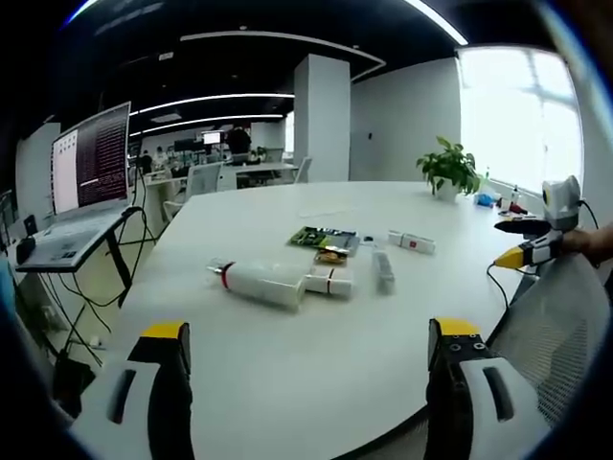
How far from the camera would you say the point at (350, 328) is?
240 mm
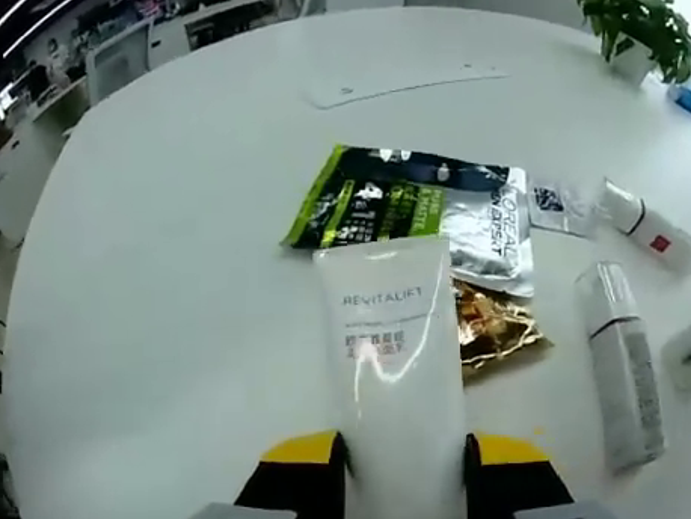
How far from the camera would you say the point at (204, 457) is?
135 mm
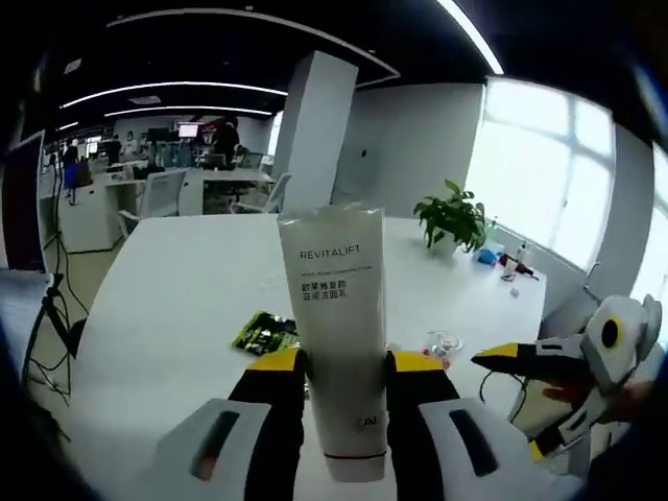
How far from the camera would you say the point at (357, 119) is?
3526 mm
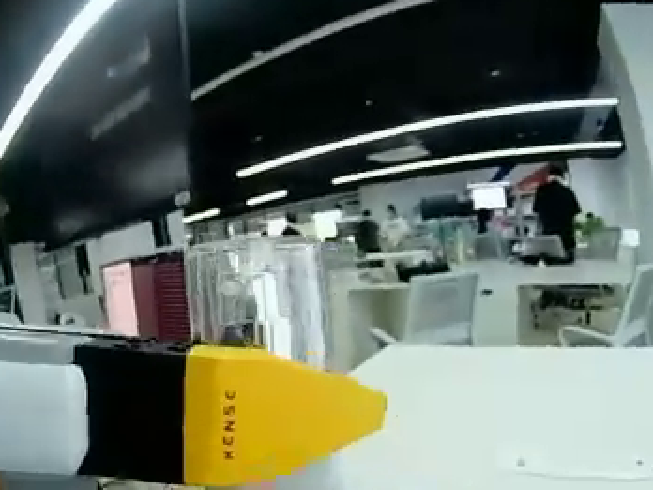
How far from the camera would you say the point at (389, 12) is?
2571 mm
